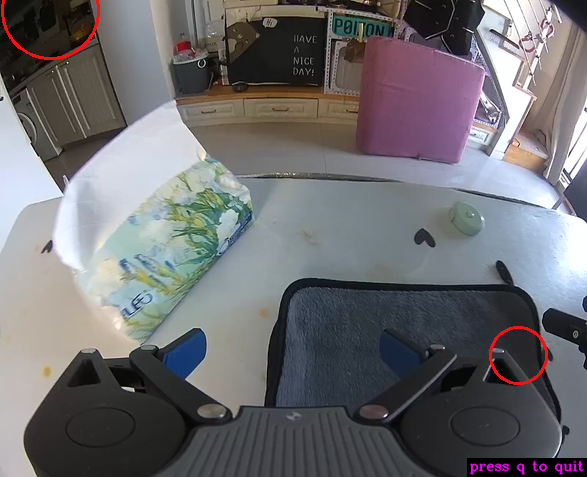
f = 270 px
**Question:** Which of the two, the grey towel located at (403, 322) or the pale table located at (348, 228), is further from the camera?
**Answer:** The pale table

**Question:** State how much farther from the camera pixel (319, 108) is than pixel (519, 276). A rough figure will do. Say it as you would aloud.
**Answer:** One thousand two hundred seventy-five millimetres

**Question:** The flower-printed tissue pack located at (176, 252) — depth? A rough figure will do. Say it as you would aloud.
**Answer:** Two hundred three millimetres

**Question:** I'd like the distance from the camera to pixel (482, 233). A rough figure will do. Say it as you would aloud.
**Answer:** Two hundred ninety-four millimetres

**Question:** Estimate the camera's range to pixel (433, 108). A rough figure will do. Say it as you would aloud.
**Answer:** One thousand two hundred fourteen millimetres

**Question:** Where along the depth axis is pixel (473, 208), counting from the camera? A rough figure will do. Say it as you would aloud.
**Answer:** Two hundred ninety-eight millimetres

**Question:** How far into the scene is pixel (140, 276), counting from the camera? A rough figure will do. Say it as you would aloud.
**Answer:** One hundred eighty-four millimetres

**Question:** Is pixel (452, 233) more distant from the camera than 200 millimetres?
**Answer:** Yep

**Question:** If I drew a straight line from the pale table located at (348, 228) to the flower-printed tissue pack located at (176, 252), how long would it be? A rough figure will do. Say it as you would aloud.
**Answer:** One hundred seventy-six millimetres

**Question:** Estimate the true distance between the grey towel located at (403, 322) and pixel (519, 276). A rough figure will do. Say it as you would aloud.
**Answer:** One hundred ninety-six millimetres

